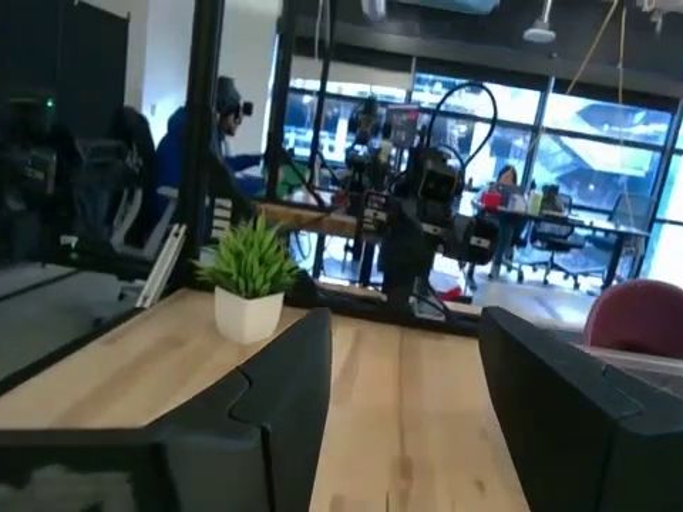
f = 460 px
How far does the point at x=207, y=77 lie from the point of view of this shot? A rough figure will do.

about 73 cm

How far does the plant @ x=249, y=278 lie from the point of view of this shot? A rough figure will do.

about 59 cm

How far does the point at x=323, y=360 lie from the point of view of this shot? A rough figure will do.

about 9 cm

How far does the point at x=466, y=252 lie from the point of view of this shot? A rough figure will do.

about 58 cm

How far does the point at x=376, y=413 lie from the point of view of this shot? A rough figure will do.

about 50 cm

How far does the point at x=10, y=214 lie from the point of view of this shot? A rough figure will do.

about 65 cm

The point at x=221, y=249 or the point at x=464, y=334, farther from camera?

the point at x=464, y=334

